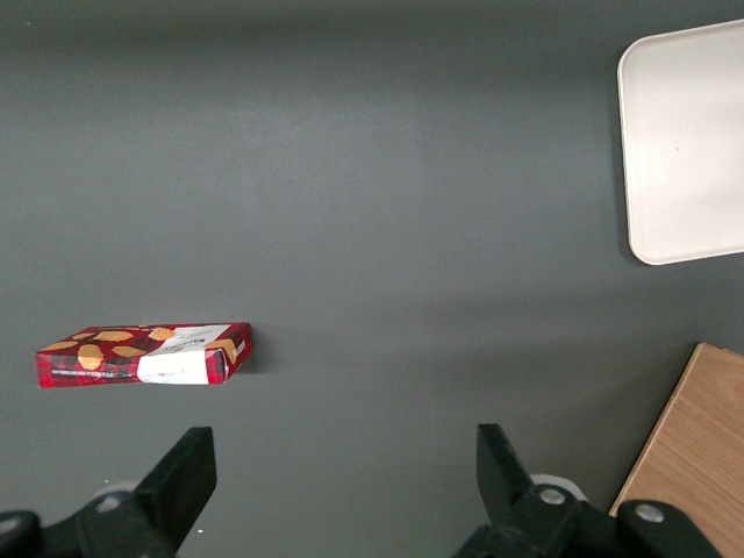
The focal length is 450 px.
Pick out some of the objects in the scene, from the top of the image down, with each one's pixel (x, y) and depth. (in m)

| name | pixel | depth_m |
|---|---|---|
| white tray | [681, 94] | 0.526 |
| red cookie box | [191, 353] | 0.458 |
| brown wooden board | [692, 460] | 0.514 |

